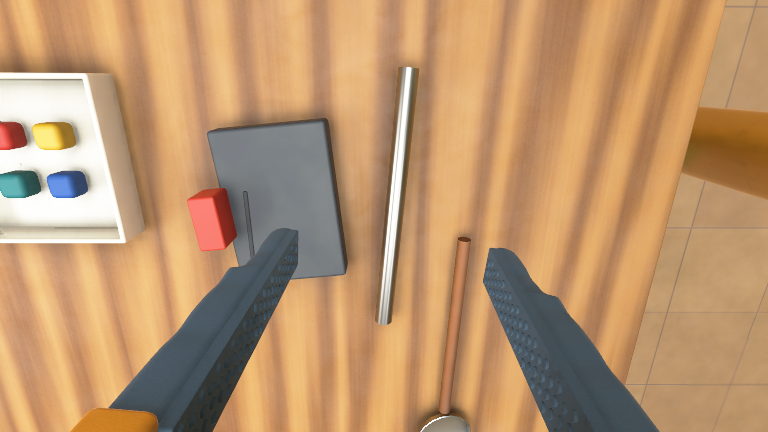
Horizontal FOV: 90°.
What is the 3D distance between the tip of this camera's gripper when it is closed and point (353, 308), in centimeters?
21.2

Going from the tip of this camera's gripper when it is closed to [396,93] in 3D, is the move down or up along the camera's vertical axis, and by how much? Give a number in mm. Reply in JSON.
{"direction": "up", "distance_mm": 109}

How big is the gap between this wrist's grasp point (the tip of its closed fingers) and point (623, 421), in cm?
10.2

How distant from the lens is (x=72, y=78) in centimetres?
26.8

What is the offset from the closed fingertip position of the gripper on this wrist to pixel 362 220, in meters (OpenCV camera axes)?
(-0.022, -0.013, 0.169)

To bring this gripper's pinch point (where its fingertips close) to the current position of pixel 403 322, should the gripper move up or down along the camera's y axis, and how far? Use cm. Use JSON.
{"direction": "down", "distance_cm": 8.5}

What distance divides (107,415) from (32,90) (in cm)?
33.9

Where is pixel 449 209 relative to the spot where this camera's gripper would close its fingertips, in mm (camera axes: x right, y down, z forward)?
(53, -23, 166)

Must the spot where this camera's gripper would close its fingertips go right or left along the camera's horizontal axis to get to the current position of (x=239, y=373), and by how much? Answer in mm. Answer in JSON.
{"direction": "left", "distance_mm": 43}

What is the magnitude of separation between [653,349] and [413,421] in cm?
130.6

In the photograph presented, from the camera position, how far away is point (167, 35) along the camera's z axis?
0.939ft

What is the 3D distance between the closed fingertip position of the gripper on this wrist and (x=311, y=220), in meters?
0.16

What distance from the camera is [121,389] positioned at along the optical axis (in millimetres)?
394

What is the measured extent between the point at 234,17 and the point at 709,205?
1.40 m

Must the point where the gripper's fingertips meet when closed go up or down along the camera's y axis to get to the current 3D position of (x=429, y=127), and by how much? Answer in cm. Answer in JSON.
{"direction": "up", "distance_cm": 8.8}

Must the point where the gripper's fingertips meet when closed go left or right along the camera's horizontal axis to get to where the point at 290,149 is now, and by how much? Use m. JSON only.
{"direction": "left", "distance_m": 0.074}

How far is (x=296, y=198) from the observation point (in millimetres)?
306

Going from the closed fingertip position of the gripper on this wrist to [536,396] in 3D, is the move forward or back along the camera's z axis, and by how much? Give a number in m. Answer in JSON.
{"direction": "back", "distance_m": 0.061}

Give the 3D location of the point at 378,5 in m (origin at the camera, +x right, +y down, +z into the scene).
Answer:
(-0.004, -0.153, 0.281)

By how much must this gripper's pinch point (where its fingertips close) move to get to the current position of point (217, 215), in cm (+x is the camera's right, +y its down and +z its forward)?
(-12.6, -1.8, 11.7)
